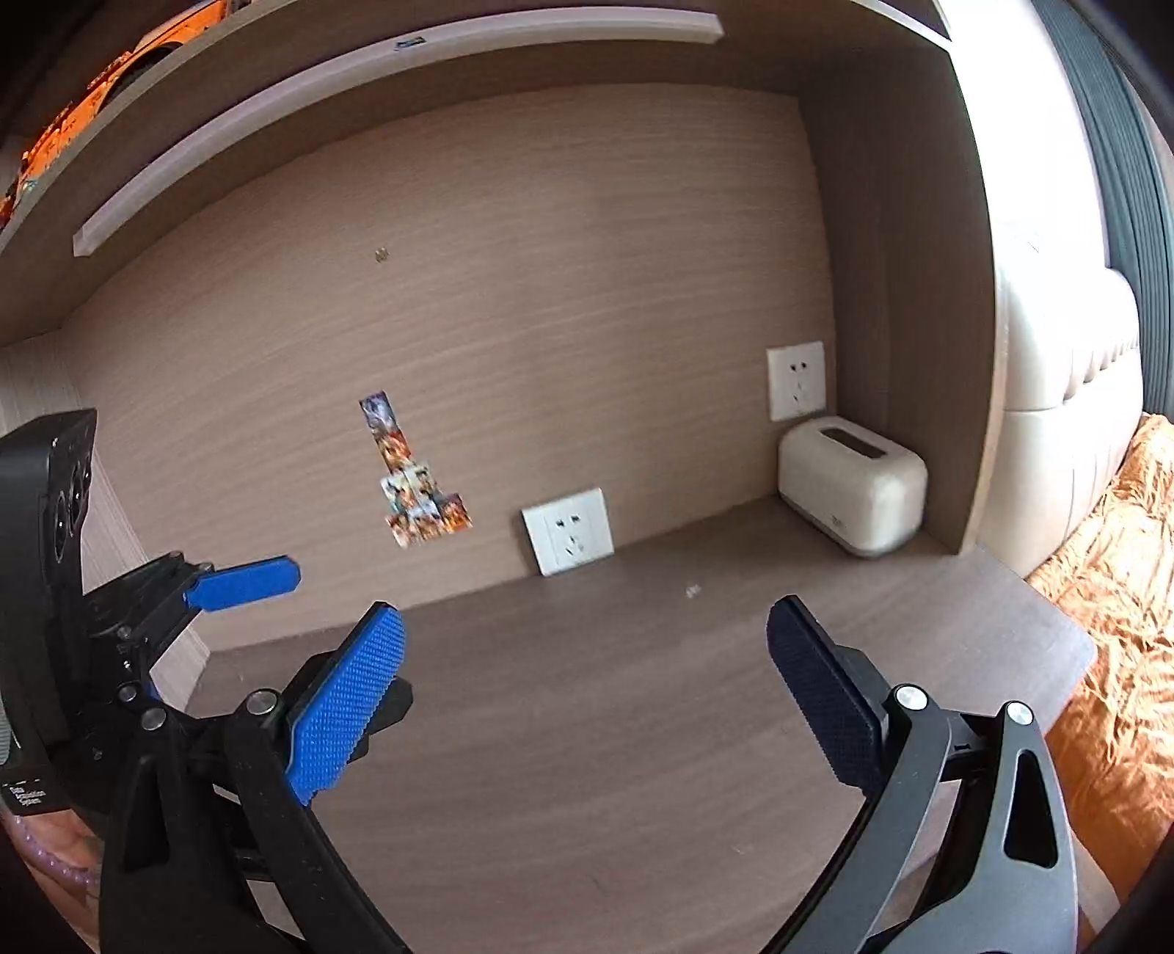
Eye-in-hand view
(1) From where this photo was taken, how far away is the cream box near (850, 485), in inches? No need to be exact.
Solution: 15 in
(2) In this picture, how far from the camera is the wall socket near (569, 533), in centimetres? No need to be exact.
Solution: 48 cm
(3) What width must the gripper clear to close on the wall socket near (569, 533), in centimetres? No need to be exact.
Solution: 9 cm
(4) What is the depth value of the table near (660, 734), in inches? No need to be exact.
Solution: 11 in
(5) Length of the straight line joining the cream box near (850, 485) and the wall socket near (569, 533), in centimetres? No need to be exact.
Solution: 29 cm
